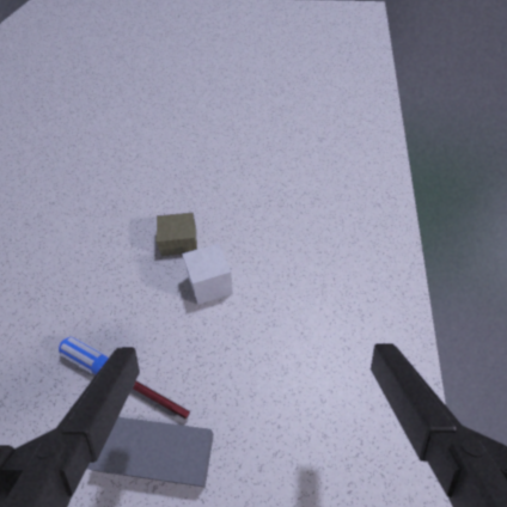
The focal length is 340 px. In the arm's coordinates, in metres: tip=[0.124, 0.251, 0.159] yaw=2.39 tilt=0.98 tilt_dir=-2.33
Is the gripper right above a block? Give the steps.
Block: at (157, 452)
Where the gripper would land, going straight down: (252, 411)
Error right in the picture ≈ -0.050 m
Error up in the picture ≈ -0.025 m
Picture right, in the arm's axes = (cos(yaw), sin(yaw)) = (cos(2.39), sin(2.39)) = (-0.731, 0.683)
Picture up, in the arm's axes = (-sin(yaw), cos(yaw)) = (-0.683, -0.731)
Move = error right · picture right + error up · picture up = -0.050 · (-0.731, 0.683) + (-0.025) · (-0.683, -0.731) = (0.054, -0.016) m
Target = tip + move = (0.124, 0.251) + (0.054, -0.016) = (0.178, 0.235) m
Distance to move = √(0.054² + (-0.016)²) = 0.056 m
Lined up (within 0.02 m)? 0.056 ≥ 0.02, so no
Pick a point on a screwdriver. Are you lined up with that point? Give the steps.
Screwdriver: at (97, 359)
Where the gripper would land, going straight down: (252, 411)
Error right in the picture ≈ -0.095 m
Error up in the picture ≈ 0.029 m
Picture right, in the arm's axes = (cos(yaw), sin(yaw)) = (cos(2.39), sin(2.39)) = (-0.731, 0.683)
Picture up, in the arm's axes = (-sin(yaw), cos(yaw)) = (-0.683, -0.731)
Move = error right · picture right + error up · picture up = -0.095 · (-0.731, 0.683) + 0.029 · (-0.683, -0.731) = (0.050, -0.086) m
Target = tip + move = (0.124, 0.251) + (0.050, -0.086) = (0.174, 0.165) m
Distance to move = √(0.050² + (-0.086)²) = 0.099 m
Lined up (within 0.02 m)? 0.099 ≥ 0.02, so no
